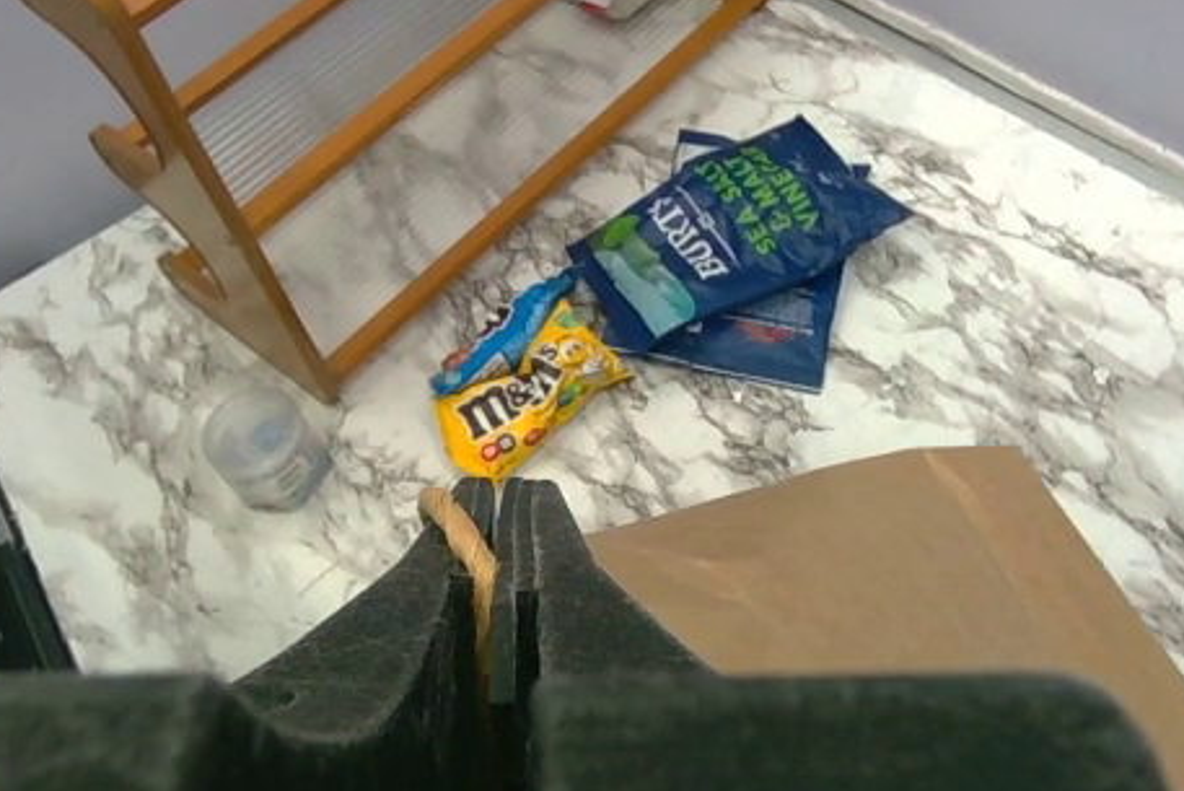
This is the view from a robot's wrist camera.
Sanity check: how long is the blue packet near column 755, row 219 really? Approximately 17.6 cm.
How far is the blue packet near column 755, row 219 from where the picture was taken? About 63.3 cm.
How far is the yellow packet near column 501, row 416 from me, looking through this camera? The depth is 59.7 cm.
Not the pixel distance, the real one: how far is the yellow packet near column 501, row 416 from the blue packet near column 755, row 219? Close to 20.0 cm.
